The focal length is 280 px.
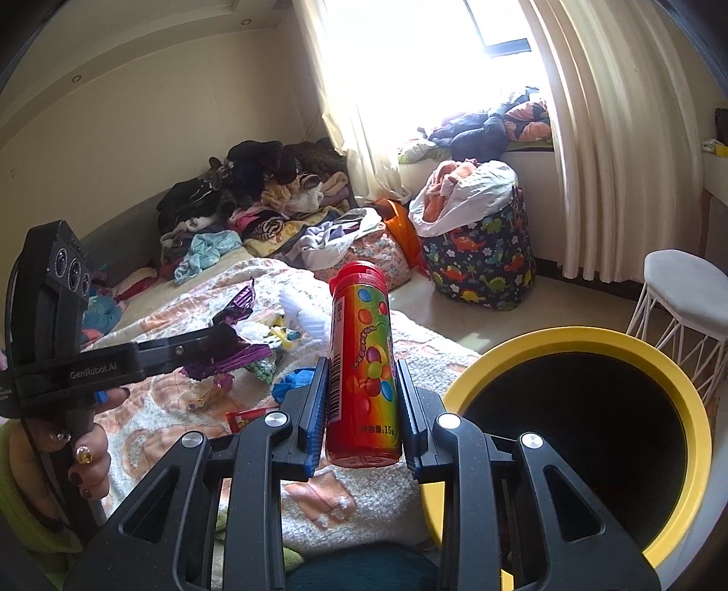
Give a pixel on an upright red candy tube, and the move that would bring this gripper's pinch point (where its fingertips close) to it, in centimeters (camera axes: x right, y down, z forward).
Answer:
(362, 359), offset (-0.1, -1.4, -2.7)

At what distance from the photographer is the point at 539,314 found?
1020mm

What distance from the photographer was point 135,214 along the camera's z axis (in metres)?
1.654

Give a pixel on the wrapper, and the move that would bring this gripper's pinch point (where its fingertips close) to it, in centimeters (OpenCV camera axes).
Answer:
(229, 361), offset (-8.5, 0.3, 3.1)

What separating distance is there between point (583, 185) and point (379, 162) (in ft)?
3.951

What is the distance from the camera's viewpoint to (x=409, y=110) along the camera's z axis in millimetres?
1713

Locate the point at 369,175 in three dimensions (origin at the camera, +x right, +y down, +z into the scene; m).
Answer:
(0.042, -0.793, 1.676)

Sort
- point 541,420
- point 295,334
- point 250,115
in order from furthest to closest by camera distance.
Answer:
point 250,115, point 295,334, point 541,420

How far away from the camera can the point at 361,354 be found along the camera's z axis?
104 millimetres

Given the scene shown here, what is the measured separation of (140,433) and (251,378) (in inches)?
7.92

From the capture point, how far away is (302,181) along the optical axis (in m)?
1.678

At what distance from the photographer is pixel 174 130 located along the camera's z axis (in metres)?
1.746

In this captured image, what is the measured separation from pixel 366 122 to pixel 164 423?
1765 mm

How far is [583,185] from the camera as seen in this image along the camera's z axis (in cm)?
75.4

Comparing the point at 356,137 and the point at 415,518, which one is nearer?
the point at 415,518

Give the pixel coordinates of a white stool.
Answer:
(682, 291)

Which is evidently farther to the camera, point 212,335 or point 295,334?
point 295,334

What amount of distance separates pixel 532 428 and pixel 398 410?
27.2 centimetres

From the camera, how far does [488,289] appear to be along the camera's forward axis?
1095mm

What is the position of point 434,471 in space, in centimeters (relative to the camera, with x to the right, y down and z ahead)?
(2.0, 4.7, 6.4)
